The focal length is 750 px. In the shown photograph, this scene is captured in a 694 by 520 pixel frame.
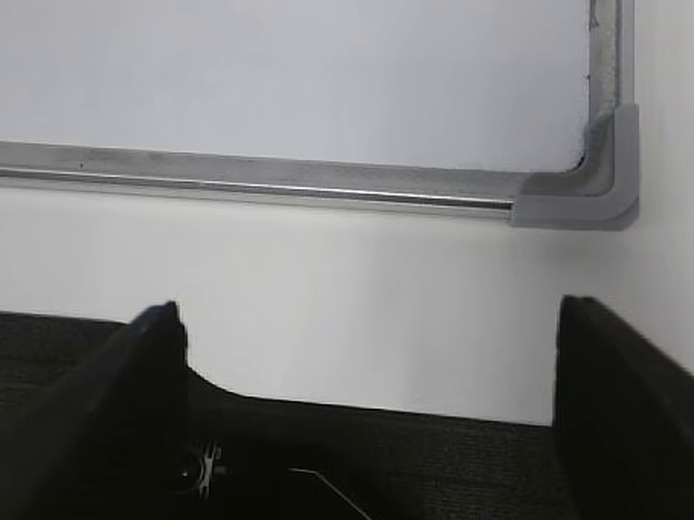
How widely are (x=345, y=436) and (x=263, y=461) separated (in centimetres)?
10.3

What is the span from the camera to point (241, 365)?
305 mm

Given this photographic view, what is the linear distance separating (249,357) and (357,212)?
2.85 inches

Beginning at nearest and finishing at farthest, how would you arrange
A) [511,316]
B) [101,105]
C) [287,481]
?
[511,316] → [101,105] → [287,481]

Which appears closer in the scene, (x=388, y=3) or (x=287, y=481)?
(x=388, y=3)

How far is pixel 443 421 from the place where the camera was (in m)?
0.296

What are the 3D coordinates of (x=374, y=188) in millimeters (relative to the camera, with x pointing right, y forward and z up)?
(11, 299, 29)

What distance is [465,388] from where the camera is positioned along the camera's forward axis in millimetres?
292

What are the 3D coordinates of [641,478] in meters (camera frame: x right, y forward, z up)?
(0.034, 0.088, -0.025)

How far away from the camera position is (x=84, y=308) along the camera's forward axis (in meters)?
0.318

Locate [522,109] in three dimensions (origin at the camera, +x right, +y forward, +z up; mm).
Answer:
(72, 302, 62)

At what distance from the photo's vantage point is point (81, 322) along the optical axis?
1.096 ft

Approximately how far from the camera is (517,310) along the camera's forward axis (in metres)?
0.293

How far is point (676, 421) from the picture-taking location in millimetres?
83

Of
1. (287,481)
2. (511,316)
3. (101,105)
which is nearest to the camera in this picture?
(511,316)

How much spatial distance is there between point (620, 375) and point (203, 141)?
25.3cm

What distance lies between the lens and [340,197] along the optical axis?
0.304 m

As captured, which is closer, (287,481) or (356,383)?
(356,383)

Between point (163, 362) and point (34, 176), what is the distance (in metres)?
0.245

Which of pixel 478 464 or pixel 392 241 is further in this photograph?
pixel 478 464

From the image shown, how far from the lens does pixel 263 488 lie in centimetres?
90.2

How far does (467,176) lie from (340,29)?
3.43 inches

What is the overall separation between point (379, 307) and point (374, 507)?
27.25 inches
